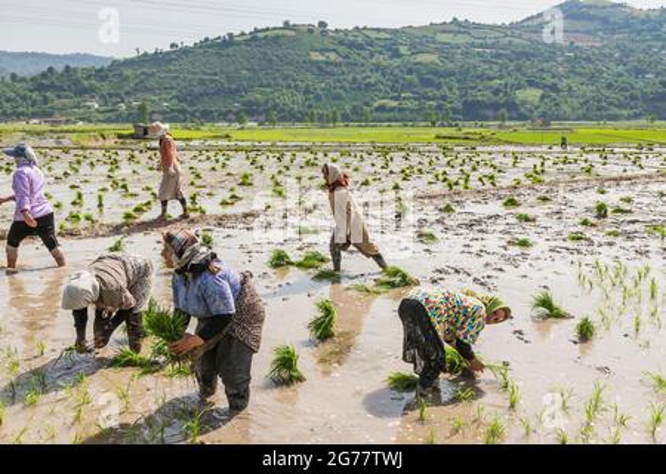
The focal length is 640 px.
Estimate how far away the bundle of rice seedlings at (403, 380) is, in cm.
601.6
